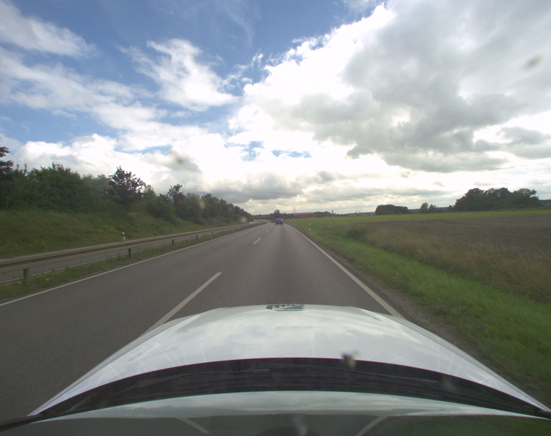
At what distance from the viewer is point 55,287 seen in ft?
19.0

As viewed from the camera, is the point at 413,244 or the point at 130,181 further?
the point at 130,181

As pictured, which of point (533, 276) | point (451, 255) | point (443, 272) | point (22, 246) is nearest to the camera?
point (533, 276)

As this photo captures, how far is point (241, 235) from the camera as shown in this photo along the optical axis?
22.1 metres

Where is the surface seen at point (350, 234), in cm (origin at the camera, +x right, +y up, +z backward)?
(600, -129, -1858)

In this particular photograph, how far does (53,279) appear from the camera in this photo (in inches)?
249

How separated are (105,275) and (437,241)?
40.0 ft

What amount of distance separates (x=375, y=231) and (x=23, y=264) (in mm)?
16999

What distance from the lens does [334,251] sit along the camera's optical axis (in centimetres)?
1012

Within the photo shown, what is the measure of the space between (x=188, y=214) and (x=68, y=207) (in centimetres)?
2642

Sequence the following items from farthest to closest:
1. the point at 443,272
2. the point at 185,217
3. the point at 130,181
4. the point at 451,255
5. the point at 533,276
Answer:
the point at 185,217
the point at 130,181
the point at 451,255
the point at 443,272
the point at 533,276

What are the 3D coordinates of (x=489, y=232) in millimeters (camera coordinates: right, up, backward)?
(10905, -736, -11584)

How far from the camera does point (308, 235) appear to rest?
63.8 ft

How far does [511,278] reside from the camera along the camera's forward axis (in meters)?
5.43

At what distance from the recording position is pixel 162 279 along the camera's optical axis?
20.6 feet

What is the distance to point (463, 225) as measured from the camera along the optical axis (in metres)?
17.6

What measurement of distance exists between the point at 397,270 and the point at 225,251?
7413 mm

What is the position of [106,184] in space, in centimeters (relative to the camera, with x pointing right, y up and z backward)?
(-3032, 600, -4293)

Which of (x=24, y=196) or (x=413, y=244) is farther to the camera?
(x=24, y=196)

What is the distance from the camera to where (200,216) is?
65207 millimetres

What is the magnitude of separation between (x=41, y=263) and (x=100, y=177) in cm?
4693

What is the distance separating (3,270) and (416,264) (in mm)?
11120

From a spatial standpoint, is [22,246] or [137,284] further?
[22,246]
